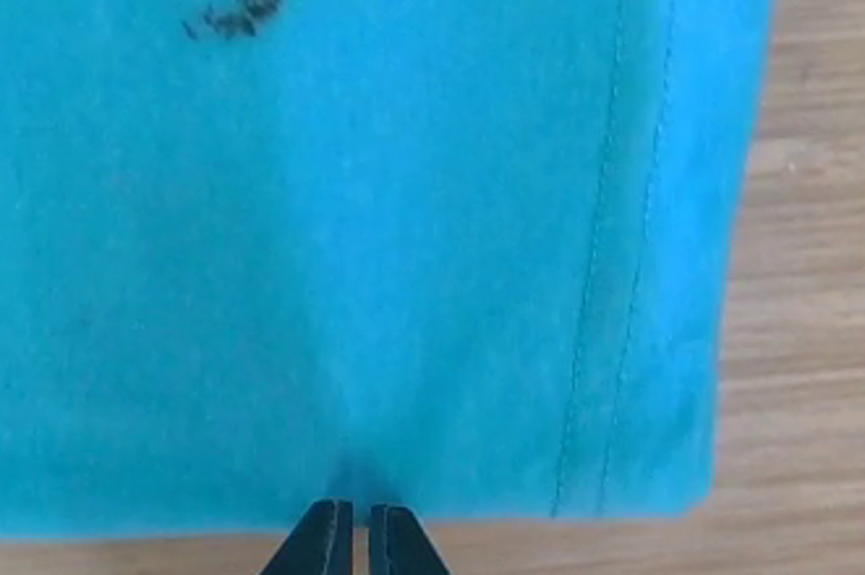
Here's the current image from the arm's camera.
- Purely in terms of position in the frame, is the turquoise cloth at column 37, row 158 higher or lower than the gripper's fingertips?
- higher
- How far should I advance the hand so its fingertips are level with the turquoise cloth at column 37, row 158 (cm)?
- roughly 3.1 centimeters
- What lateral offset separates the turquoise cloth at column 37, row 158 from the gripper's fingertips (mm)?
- left: 42 millimeters
